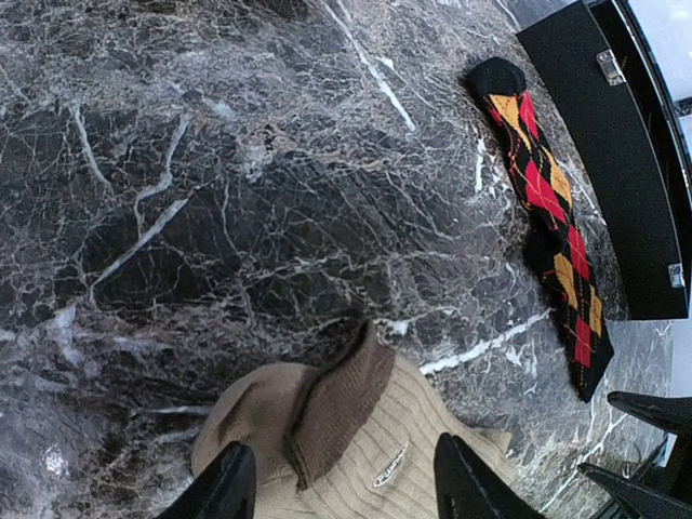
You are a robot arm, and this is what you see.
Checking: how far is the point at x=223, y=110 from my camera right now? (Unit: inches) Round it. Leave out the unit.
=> 5
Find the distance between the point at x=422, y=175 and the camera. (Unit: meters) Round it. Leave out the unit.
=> 0.18
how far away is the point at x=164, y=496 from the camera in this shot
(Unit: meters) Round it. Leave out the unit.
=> 0.11
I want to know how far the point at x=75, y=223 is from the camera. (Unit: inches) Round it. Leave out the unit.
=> 4
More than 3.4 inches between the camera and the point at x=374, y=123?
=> yes
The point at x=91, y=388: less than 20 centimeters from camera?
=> yes
